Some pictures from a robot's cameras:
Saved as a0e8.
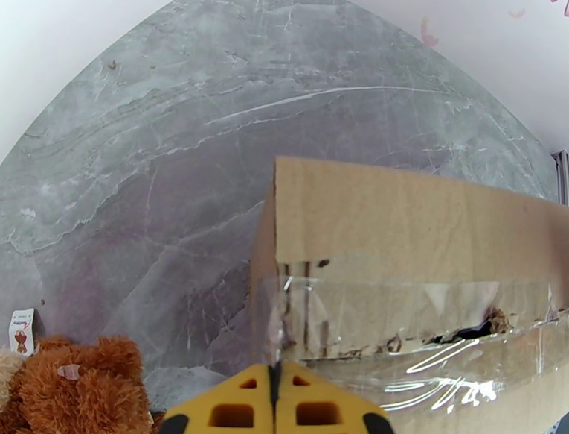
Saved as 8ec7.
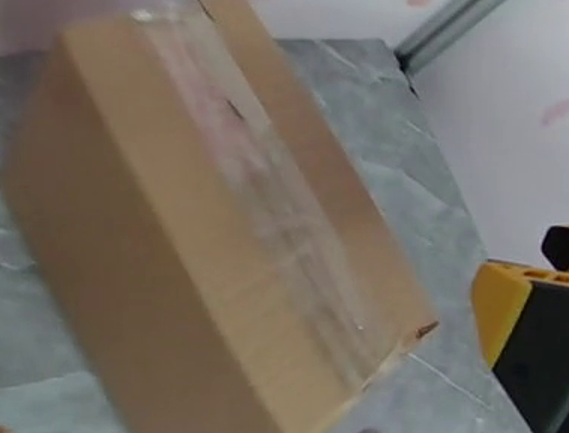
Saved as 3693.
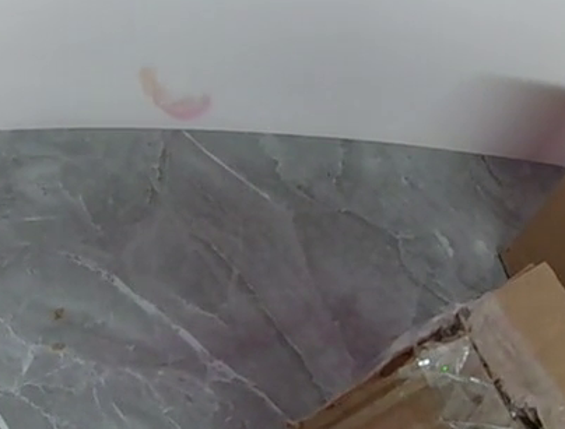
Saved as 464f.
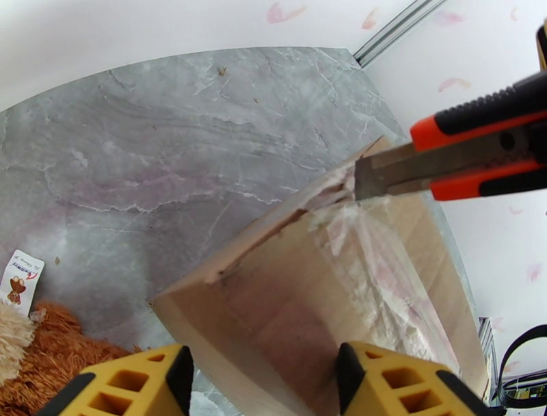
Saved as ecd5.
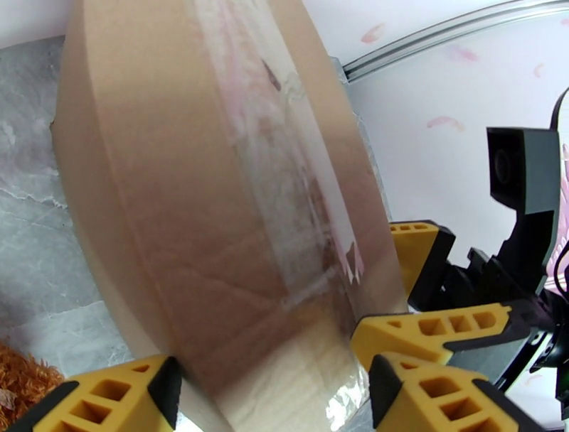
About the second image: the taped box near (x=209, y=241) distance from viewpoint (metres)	0.29
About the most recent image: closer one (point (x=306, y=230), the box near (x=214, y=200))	box near (x=214, y=200)
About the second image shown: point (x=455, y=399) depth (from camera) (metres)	0.58
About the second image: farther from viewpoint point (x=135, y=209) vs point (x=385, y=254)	point (x=385, y=254)
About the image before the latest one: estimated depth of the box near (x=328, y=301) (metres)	0.10
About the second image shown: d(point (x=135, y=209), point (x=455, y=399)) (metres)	0.41
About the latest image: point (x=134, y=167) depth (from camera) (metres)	0.07
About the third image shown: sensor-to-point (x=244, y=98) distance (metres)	0.43
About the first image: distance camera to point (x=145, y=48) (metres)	0.32
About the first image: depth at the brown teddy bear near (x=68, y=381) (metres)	0.13
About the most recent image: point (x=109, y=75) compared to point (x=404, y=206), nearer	point (x=109, y=75)
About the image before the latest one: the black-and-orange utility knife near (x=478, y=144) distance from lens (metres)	0.07
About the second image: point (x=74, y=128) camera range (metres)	0.30
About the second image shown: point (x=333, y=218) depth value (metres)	0.33
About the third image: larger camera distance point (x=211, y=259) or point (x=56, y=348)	point (x=211, y=259)
